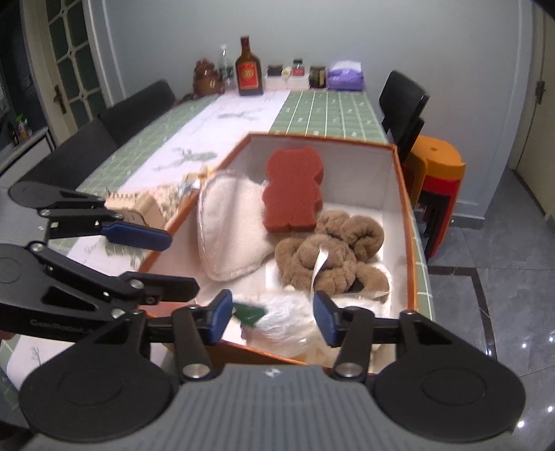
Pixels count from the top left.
Q: Is the box at (404, 222) farther from the camera than pixel (332, 77), or is it the other way around?
A: pixel (332, 77)
Q: How far back from the lens is pixel (198, 252)? In m, please. A rough figure will do.
A: ~0.27 meters
Q: i need the depth for pixel (225, 149)
In m, please. A rough figure will do.
A: ~0.58 meters
Q: Kindly provide the distance between pixel (442, 62) and pixel (198, 252). In m, please. A rough figure will do.
A: ~1.19 meters
Q: In terms of distance to the camera, which is greater: pixel (392, 162) or pixel (442, 62)?
A: pixel (442, 62)
